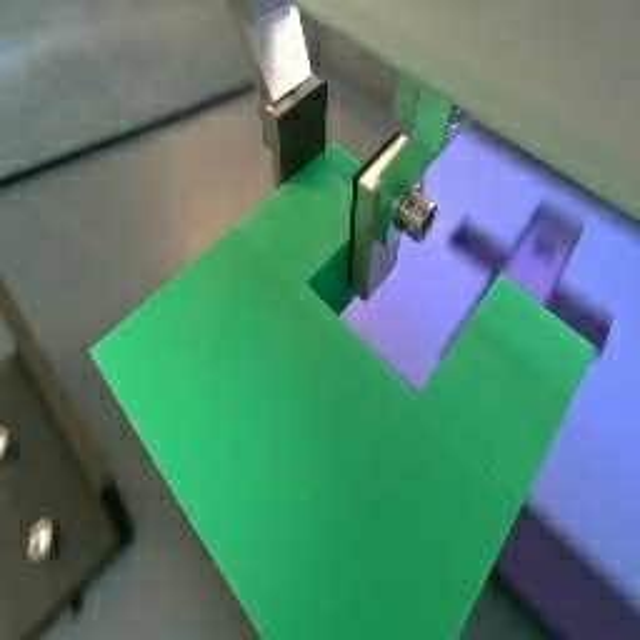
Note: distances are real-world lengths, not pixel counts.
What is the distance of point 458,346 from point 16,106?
38.8 centimetres

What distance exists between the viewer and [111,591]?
180mm

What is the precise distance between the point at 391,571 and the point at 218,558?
0.038 metres

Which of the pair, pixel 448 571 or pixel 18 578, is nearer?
pixel 448 571

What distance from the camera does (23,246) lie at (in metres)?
0.289

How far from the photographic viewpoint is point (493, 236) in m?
0.275

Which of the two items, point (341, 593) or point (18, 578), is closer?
point (341, 593)

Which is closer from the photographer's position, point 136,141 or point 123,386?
point 123,386

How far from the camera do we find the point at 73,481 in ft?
0.651

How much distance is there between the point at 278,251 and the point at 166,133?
0.329m

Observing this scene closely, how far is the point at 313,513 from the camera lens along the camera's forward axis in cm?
9.0

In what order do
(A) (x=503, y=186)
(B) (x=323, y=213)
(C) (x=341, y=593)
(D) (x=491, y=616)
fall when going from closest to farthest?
(C) (x=341, y=593) → (B) (x=323, y=213) → (D) (x=491, y=616) → (A) (x=503, y=186)

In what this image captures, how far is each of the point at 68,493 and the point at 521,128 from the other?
0.735 ft

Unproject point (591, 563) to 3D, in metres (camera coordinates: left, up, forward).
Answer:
(-0.115, -0.076, 0.160)

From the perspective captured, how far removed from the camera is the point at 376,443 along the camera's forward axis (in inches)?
3.82

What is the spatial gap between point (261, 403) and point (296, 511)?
0.075ft

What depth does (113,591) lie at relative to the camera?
0.180 meters

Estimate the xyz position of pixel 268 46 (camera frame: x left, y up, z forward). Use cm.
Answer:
(1.4, 6.3, 12.0)

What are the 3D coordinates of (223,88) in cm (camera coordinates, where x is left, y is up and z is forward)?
(10.2, 19.9, 44.6)

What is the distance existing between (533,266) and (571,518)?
171 mm

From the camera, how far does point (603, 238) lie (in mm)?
291

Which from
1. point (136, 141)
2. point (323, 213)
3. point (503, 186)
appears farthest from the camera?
point (136, 141)

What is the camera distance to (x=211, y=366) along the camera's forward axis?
0.108 metres
